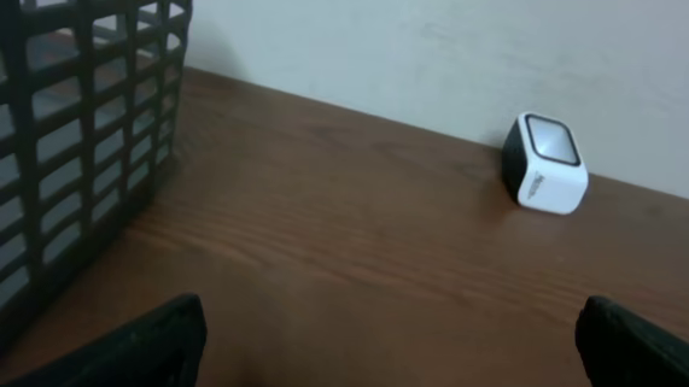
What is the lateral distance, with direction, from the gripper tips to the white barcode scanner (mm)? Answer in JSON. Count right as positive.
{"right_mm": 188}
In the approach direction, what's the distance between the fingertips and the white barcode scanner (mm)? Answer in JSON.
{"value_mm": 361}
